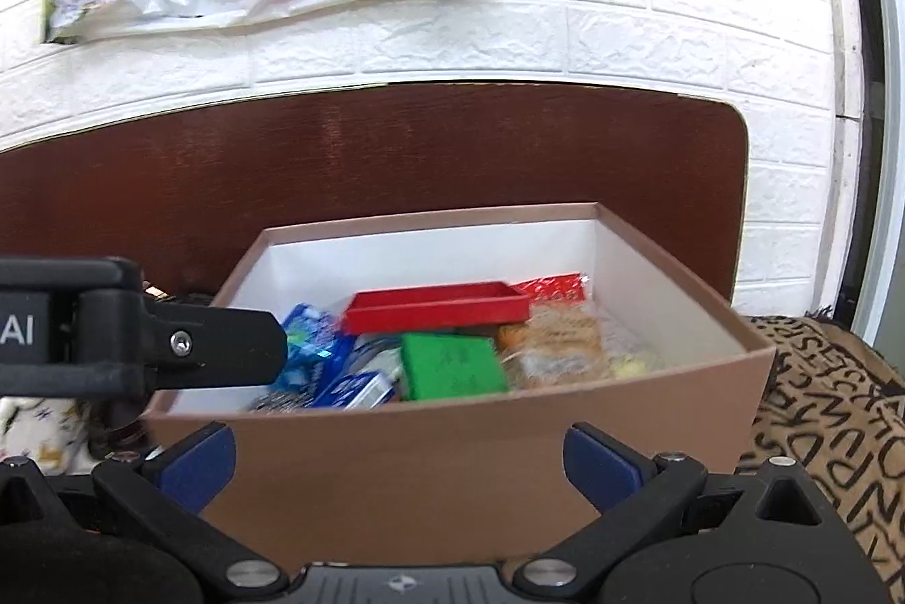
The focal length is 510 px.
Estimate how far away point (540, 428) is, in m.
0.200
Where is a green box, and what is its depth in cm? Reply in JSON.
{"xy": [451, 365], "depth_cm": 30.2}
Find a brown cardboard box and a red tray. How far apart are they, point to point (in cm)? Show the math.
Brown cardboard box: pixel (456, 449), depth ≈ 20.4 cm
Red tray: pixel (436, 306), depth ≈ 36.0 cm
Offset in the image plane ≈ 6.0 cm
Depth offset = 36.0 - 20.4 = 15.6 cm
Straight-line distance = √(offset in the image plane² + depth offset²) = √(6.0² + 15.6²) = 16.7 cm
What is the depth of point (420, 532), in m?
0.231
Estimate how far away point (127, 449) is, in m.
0.298
